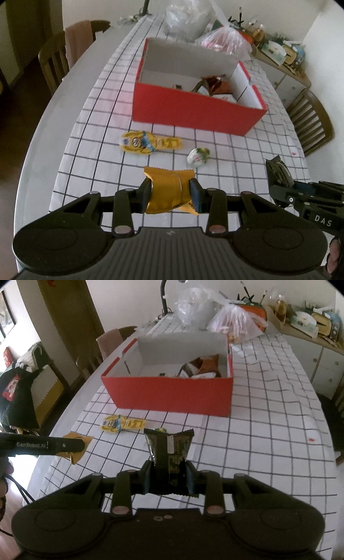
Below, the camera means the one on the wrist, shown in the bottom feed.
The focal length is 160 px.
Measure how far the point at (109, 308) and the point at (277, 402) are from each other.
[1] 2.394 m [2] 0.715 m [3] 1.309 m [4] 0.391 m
[3] 1.309 m

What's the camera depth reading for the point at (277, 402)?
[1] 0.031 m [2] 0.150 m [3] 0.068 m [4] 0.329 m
[4] 0.329 m

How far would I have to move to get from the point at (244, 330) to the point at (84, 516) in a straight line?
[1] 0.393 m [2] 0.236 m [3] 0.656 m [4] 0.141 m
[3] 0.656 m

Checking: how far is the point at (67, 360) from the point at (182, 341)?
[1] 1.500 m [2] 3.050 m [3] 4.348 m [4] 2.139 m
[4] 2.139 m

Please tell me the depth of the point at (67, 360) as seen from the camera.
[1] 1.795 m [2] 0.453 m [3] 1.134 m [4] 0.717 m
[1] 1.795 m

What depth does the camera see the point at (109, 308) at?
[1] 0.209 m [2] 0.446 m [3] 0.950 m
[3] 0.950 m

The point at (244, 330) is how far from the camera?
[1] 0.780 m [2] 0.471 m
[2] 0.471 m

